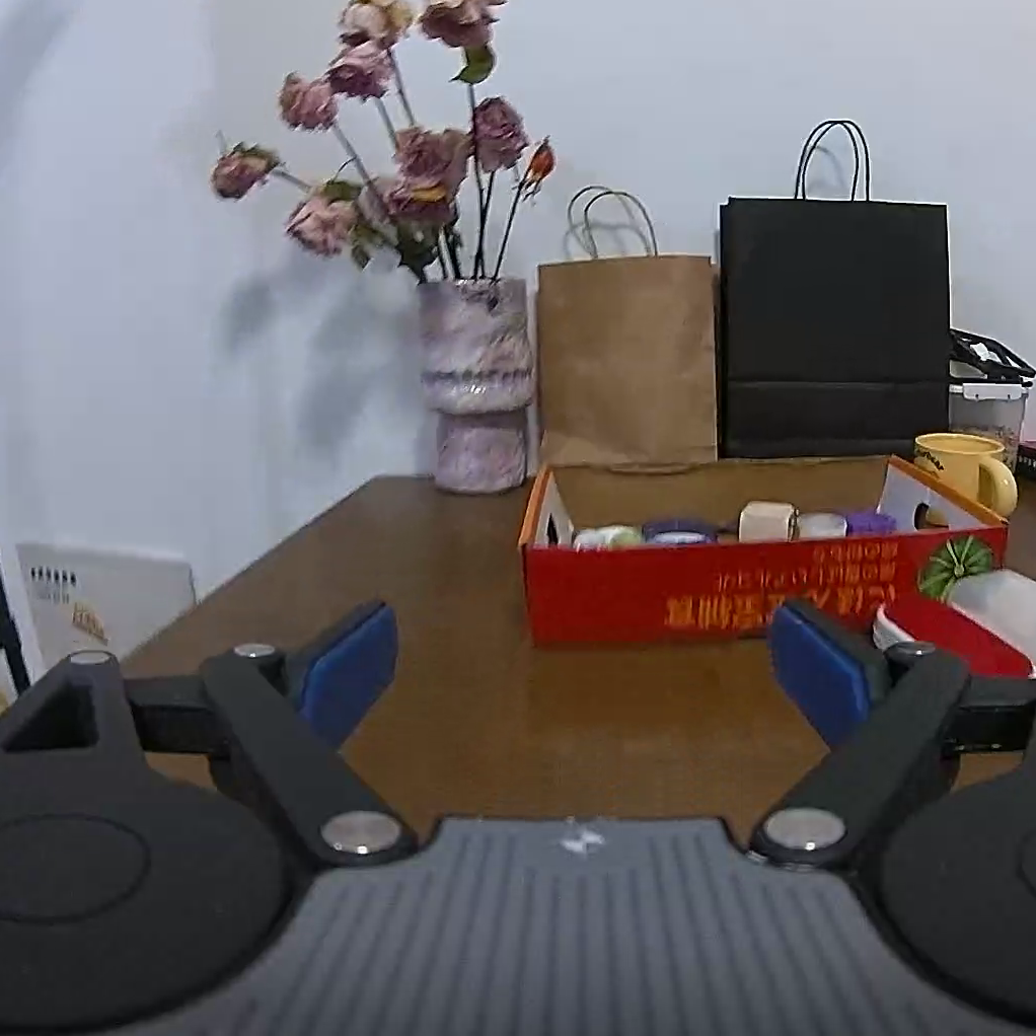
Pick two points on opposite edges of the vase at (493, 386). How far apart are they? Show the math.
Actual size ≈ 12.4 cm
Edge pixels: (423, 388), (533, 385)
Size in pixels = √((533 - 423)² + (388 - 385)²) = 110 px
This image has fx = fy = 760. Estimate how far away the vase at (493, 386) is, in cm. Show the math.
Depth = focal length · actual size / size in pixels = 760 · 12.4 / 110 = 85.7 cm
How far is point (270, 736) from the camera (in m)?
0.074
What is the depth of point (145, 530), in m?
1.043
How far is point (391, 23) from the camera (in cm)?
67.7
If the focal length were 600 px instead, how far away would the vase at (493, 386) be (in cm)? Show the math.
Depth = focal length · actual size / size in pixels = 600 · 12.4 / 110 = 67.6 cm
